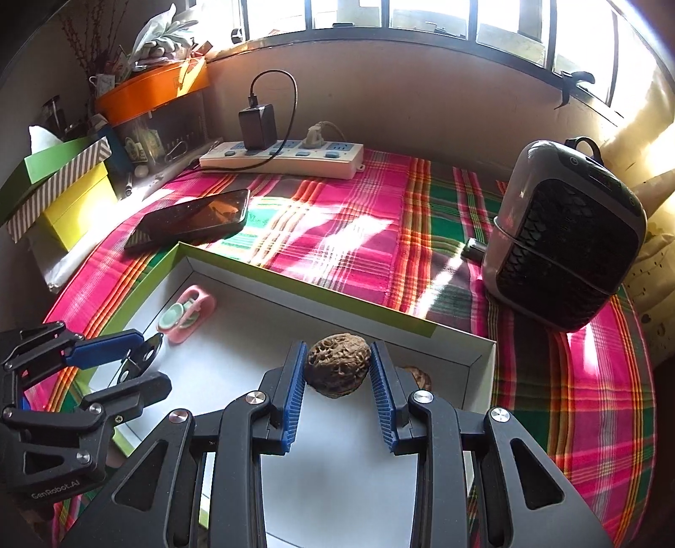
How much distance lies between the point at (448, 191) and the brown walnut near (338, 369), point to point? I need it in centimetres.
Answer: It's about 28.9 centimetres.
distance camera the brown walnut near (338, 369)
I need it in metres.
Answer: Approximately 0.099 metres.
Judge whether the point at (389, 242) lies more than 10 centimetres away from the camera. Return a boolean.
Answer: true
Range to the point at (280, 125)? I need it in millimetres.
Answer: It's about 436 millimetres away.
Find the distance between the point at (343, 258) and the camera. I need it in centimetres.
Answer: It's roughly 21.4 centimetres from the lens.
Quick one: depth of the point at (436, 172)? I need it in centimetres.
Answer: Roughly 33.3 centimetres.
